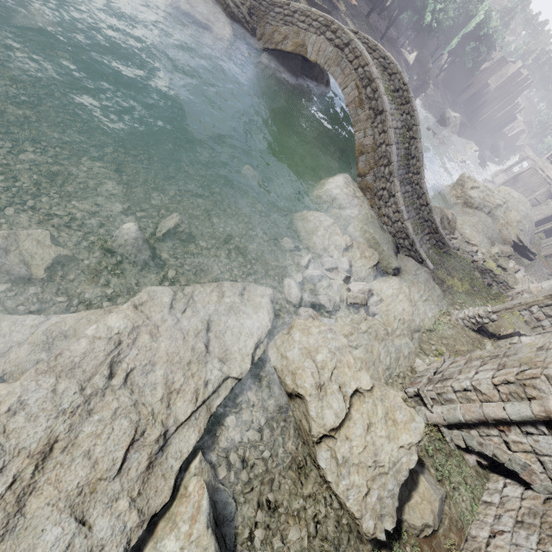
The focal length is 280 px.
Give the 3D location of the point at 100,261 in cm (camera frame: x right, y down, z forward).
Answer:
(-442, -36, 695)

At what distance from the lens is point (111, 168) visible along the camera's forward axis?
28.4ft

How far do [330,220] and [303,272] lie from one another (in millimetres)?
3108

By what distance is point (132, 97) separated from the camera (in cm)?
1072

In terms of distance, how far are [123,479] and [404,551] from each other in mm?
5882

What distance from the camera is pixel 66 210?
7.25 m

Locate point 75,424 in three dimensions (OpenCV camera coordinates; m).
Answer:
(-3.22, 2.39, 4.43)

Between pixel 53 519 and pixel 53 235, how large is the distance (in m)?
5.65

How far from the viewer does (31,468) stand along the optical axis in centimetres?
391

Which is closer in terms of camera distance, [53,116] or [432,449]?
[432,449]

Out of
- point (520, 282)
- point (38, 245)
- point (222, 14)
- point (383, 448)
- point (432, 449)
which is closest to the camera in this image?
point (383, 448)

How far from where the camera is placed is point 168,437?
5059 millimetres

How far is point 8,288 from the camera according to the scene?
5.73 meters

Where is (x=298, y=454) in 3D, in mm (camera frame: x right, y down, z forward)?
(518, 4038, 6258)

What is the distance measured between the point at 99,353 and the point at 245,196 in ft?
26.1

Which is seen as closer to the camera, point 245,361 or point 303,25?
point 245,361

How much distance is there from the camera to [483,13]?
4456 cm

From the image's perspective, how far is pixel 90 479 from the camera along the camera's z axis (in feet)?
13.6

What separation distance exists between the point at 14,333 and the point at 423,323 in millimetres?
12421

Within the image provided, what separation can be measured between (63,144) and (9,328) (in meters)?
5.96

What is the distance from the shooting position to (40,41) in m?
9.48

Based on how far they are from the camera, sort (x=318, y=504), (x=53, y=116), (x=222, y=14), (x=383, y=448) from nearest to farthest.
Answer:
(x=383, y=448) → (x=318, y=504) → (x=53, y=116) → (x=222, y=14)

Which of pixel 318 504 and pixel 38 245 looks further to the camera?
pixel 38 245
